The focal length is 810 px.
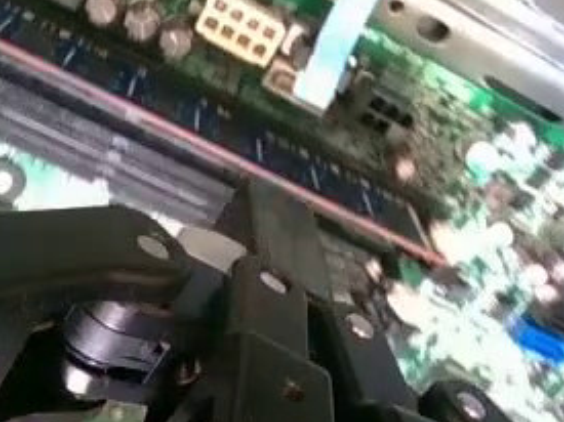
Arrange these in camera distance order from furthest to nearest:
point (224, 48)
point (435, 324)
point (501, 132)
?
point (435, 324), point (501, 132), point (224, 48)

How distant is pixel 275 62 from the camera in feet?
0.63

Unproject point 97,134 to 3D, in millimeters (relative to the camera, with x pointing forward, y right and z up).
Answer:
(201, -46, 19)

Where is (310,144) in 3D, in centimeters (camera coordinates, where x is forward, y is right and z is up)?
(20.7, 0.7, 1.7)

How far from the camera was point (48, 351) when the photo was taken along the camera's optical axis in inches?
4.13

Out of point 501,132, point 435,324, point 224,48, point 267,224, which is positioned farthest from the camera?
point 435,324

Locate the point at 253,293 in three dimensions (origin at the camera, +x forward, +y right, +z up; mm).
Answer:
(115, -4, -12)

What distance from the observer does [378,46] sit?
20.2 cm

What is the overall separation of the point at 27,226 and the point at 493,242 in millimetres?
156

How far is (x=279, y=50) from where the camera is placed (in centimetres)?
19.2

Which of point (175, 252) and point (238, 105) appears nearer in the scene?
point (175, 252)

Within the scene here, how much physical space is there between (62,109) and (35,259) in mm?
109

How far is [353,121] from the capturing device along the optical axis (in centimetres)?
20.8

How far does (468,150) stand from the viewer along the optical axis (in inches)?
8.14

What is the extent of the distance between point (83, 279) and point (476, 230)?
0.487 ft

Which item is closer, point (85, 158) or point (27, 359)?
point (27, 359)

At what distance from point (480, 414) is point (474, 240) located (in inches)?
4.62

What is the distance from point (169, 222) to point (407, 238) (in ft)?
0.20

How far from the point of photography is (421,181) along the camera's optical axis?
0.715ft

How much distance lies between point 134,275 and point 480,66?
0.453 ft

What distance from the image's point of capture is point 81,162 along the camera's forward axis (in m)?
0.20

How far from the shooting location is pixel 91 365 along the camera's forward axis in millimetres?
106

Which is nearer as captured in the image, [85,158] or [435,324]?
[85,158]
